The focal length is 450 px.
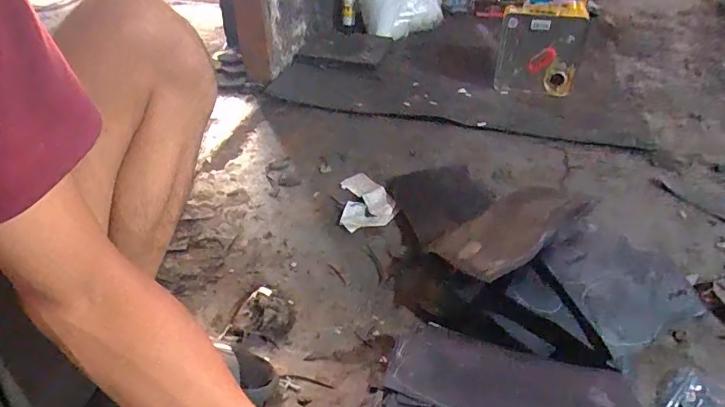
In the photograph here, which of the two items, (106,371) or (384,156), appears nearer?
(106,371)

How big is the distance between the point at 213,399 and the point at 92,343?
0.097 meters

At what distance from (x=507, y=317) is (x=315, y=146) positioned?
32.78 inches

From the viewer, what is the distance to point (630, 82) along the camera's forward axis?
168.7 cm

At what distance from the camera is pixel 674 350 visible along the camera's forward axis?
683 mm

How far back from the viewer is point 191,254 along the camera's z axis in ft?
2.843

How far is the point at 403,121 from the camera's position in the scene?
1.134 meters

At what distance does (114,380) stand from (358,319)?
1.450 feet

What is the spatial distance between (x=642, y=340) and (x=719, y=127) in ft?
3.924

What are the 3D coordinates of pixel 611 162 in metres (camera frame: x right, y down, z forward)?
(0.650, -0.108, 1.169)

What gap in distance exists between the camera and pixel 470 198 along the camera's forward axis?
101.2 cm

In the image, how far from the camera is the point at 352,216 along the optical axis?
0.925 m

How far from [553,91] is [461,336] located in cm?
113.0

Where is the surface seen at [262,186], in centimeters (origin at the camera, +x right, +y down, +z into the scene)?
(-22.9, -3.9, 102.3)

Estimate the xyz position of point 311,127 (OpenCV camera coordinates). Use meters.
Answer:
(-0.149, -0.224, 1.312)

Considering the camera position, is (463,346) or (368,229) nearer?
(463,346)

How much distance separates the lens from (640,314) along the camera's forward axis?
675mm

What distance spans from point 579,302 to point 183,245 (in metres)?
0.707

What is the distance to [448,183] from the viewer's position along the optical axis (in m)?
1.052

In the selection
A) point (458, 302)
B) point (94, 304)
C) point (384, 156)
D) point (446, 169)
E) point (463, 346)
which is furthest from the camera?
point (384, 156)

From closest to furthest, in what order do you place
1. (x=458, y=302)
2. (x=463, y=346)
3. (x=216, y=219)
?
(x=463, y=346) → (x=458, y=302) → (x=216, y=219)

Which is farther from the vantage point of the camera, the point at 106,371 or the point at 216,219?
the point at 216,219

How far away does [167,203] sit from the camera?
45.2cm
